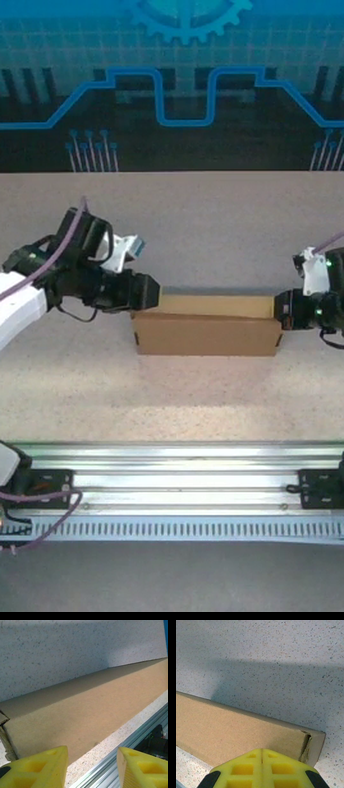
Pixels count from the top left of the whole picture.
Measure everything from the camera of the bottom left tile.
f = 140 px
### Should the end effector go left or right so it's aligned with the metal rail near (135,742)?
right

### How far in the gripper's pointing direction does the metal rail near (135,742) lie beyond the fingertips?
about 11.4 inches

